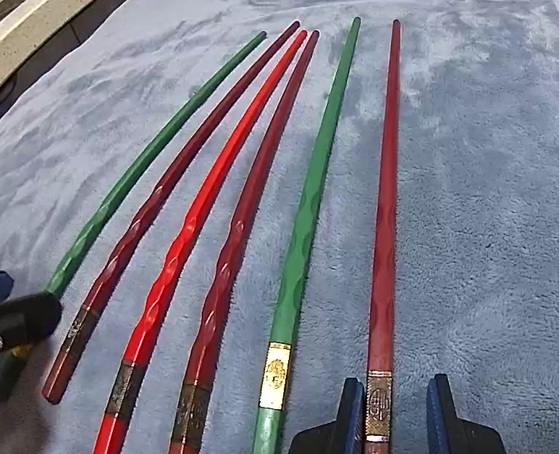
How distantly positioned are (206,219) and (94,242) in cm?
5.7

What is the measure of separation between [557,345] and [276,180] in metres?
0.119

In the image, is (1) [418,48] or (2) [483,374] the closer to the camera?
(2) [483,374]

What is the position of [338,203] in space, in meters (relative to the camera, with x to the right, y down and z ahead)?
(0.021, -0.008, 0.161)

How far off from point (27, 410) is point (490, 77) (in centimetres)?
24.6

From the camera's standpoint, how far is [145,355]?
14.6 centimetres

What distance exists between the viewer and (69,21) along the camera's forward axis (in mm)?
454

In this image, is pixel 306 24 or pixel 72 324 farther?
pixel 306 24

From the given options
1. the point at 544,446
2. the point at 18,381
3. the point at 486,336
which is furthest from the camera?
the point at 18,381

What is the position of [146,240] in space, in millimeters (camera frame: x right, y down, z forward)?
(-55, 4, 180)

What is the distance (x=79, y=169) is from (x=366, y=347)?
184mm

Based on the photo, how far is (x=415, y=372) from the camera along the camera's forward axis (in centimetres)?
11.5

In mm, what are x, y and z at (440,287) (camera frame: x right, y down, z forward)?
(49, 18, 129)

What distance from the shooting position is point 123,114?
0.251 meters

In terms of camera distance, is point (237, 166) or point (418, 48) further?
point (418, 48)

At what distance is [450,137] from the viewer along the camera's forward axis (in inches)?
6.57

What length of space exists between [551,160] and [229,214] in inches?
4.93

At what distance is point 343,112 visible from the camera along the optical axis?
194 mm

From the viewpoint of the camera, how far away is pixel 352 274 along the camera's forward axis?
0.463 ft

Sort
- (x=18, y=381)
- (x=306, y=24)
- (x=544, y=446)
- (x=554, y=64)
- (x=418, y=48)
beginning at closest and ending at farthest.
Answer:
1. (x=544, y=446)
2. (x=18, y=381)
3. (x=554, y=64)
4. (x=418, y=48)
5. (x=306, y=24)

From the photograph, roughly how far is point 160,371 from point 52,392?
5.2 centimetres

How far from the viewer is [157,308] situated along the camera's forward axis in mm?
154

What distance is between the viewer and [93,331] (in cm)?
16.1
